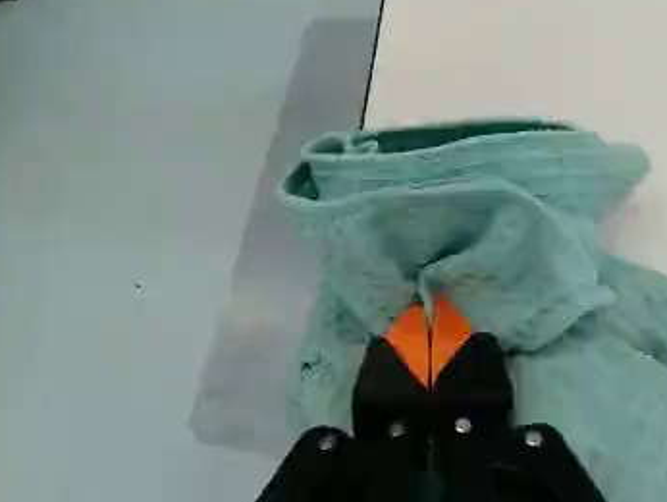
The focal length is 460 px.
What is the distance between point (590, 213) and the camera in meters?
0.185

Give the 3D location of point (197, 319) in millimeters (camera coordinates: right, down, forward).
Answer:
(-314, 163, 1190)

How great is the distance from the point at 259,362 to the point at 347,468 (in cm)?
100.1

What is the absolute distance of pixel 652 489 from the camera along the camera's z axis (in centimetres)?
14.0

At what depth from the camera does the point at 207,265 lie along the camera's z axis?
1.228 m

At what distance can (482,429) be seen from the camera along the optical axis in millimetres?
126

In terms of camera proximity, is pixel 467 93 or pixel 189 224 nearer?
pixel 467 93

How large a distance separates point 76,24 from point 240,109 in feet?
2.722

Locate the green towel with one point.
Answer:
[494, 244]

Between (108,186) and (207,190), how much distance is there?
32.8 cm

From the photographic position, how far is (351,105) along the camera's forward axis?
119.5 centimetres

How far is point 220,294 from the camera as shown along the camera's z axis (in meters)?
1.186

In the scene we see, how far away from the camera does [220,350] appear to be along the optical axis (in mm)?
1139

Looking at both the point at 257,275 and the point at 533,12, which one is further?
the point at 257,275

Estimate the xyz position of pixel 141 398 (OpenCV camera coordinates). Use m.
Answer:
(-0.433, 0.342, 1.182)

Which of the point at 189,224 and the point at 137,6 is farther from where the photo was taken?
the point at 137,6

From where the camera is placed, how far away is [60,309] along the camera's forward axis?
136.2 cm

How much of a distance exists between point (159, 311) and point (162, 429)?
0.908 ft
